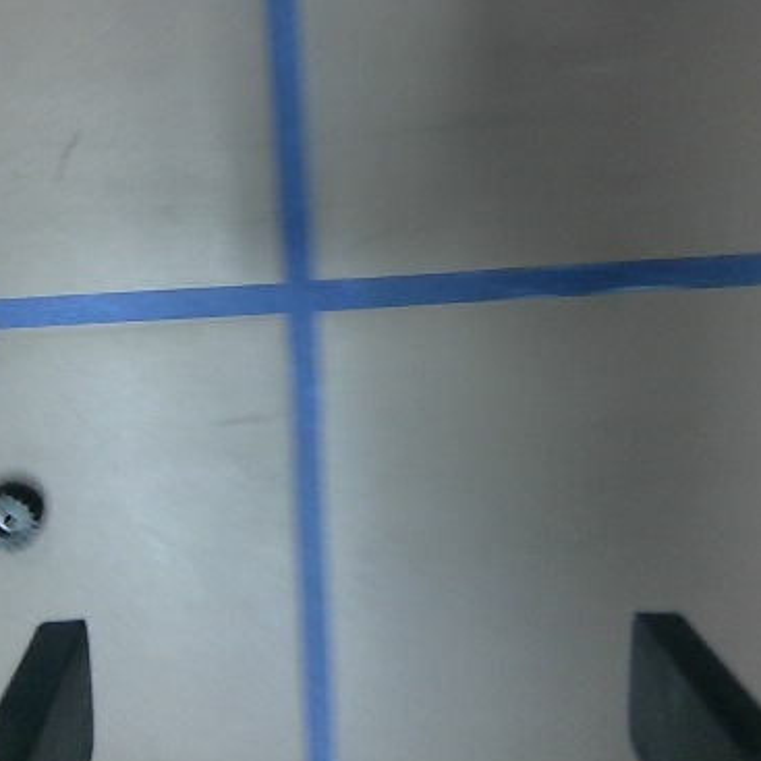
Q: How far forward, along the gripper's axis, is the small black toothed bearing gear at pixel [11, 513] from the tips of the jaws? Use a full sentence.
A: The approach depth from the fingertips to the small black toothed bearing gear at pixel [11, 513] is about 18.7 centimetres.
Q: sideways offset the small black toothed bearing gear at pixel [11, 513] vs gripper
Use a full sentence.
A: The sideways correction needed to align the end effector with the small black toothed bearing gear at pixel [11, 513] is 11.1 centimetres left.
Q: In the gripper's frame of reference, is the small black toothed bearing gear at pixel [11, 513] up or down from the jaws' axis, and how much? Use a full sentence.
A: The up/down offset of the small black toothed bearing gear at pixel [11, 513] from the tool axis, in the tool frame, is 4.1 centimetres down.
